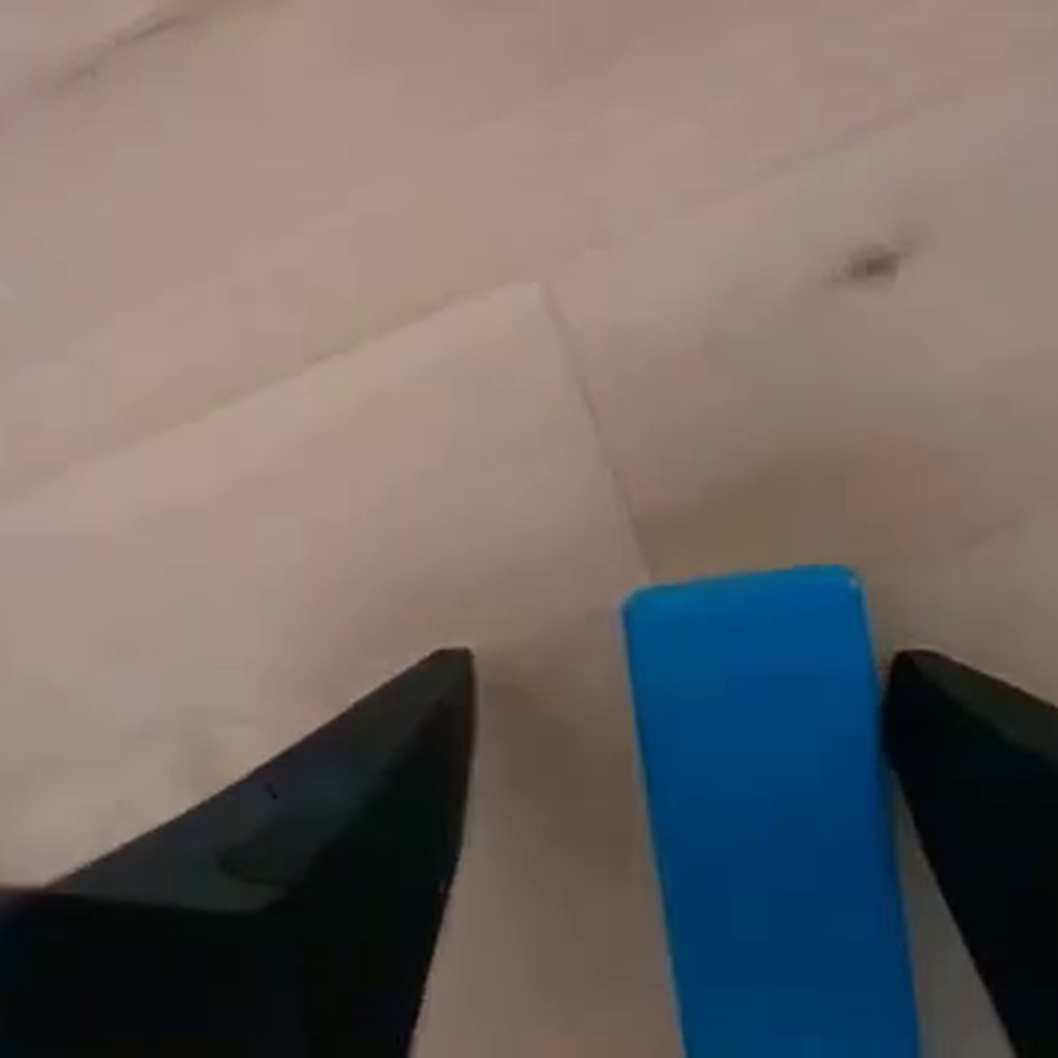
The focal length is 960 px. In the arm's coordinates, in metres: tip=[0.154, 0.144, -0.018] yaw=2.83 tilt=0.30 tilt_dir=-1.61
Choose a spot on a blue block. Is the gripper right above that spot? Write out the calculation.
Blue block: pixel (756, 794)
Going straight down, the gripper lands at: (680, 704)
Offset right in the image: about 0.007 m
Offset up in the image: about -0.003 m
Image right, in the arm's axes = (cos(yaw), sin(yaw)) = (cos(2.83), sin(2.83)) = (-0.952, 0.307)
Image up, in the arm's axes = (-sin(yaw), cos(yaw)) = (-0.307, -0.952)
Move = offset right * image right + offset up * image up = 0.007 * (-0.952, 0.307) + (-0.003) * (-0.307, -0.952) = (-0.006, 0.005) m
Target = tip + move = (0.154, 0.144) + (-0.006, 0.005) = (0.148, 0.149) m
Distance to move = sqrt((-0.006)^2 + 0.005^2) = 0.008 m
Lined up (within 0.02 m)? 0.008 < 0.02, so yes
